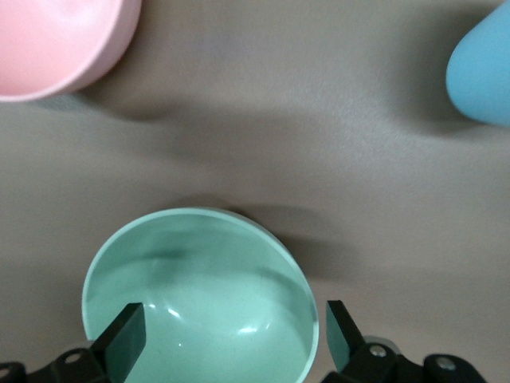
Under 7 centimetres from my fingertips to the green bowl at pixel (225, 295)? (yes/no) yes
